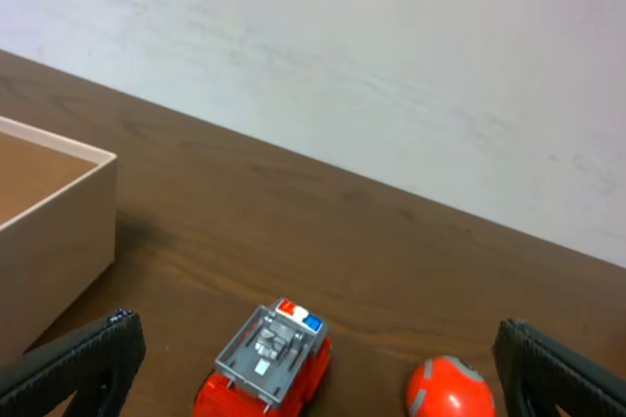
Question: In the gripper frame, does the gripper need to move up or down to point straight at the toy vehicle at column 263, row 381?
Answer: down

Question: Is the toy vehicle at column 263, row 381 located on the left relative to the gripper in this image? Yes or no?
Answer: Yes

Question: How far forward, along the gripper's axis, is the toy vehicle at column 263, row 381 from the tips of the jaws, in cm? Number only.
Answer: 6.3

